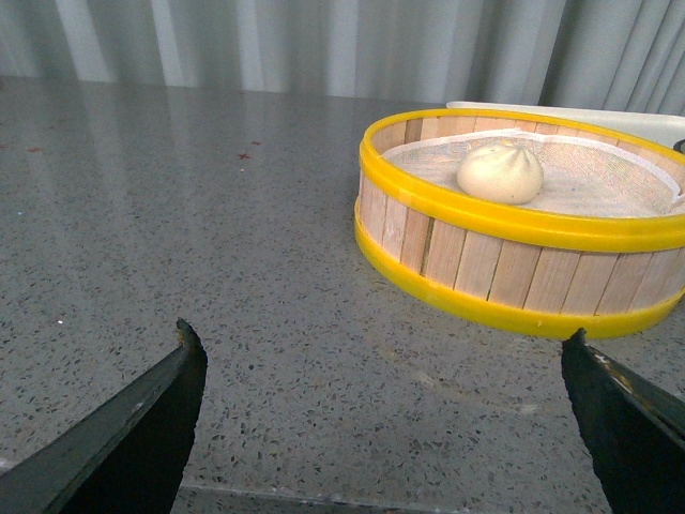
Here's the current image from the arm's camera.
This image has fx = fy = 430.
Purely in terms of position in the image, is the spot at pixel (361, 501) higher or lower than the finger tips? In the image, the spot at pixel (361, 501) appears lower than the finger tips.
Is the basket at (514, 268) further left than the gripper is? no
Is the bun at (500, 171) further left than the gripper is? no
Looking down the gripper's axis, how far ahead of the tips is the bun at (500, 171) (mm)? 203 millimeters along the approach axis.
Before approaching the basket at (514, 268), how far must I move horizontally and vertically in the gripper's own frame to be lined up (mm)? Go 75 millimeters right and 36 millimeters down.
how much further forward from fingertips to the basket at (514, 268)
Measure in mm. Something like 100 millimeters.
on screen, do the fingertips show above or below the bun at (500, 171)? In the picture, the fingertips are below the bun at (500, 171).
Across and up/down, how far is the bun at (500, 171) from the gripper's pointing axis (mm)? It's 99 millimeters right and 21 millimeters down in the gripper's frame.
